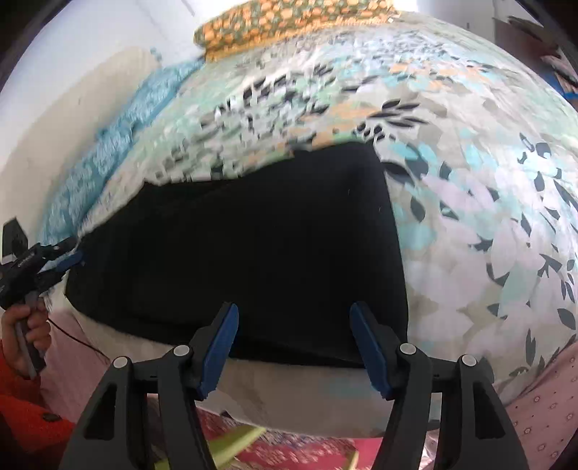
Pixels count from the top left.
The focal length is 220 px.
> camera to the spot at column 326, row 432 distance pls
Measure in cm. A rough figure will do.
10 cm.
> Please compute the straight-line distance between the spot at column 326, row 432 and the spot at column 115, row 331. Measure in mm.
287 mm.
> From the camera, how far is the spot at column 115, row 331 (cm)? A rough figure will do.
21 cm.
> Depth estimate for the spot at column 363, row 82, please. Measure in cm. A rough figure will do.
29 cm.
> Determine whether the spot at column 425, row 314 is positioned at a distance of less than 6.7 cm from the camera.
No.
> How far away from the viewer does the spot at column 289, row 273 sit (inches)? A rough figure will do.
6 in.
